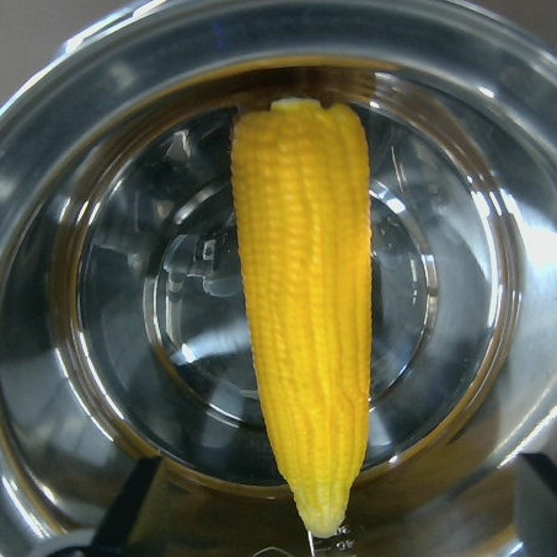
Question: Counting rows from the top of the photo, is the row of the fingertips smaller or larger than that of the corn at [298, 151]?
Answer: Larger.

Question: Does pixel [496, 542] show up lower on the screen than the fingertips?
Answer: Yes.

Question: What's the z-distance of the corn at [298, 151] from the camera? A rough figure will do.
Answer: About 186 mm.

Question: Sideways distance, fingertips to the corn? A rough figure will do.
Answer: 10 mm to the left.

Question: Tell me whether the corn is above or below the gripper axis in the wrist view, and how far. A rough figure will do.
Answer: 91 mm up.

